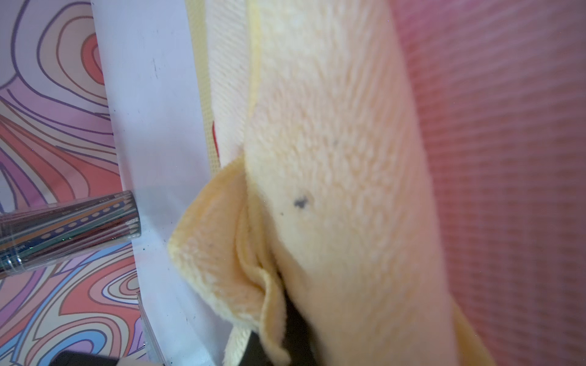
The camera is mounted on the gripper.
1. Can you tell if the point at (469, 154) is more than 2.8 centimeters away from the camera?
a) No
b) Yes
b
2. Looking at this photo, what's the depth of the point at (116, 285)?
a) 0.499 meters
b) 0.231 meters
a
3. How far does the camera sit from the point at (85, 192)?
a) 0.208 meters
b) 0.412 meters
b
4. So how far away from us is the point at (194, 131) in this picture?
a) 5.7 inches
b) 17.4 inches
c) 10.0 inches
a
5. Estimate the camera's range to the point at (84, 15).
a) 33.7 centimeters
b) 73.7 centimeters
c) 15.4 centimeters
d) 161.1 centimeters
a
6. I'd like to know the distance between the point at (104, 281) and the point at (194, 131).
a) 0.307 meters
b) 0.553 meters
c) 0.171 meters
b
